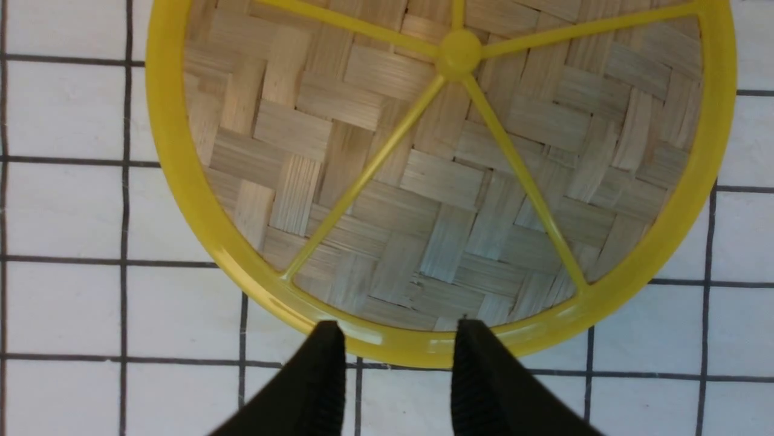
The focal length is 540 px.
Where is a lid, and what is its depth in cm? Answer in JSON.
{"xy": [447, 169], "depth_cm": 19.3}
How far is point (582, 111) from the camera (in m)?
0.194
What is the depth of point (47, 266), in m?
0.218
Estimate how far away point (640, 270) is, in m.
0.211
